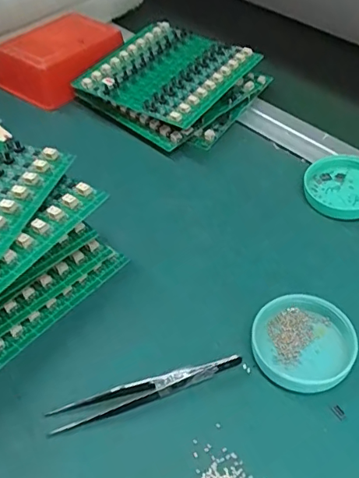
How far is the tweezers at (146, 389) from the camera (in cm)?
29.9
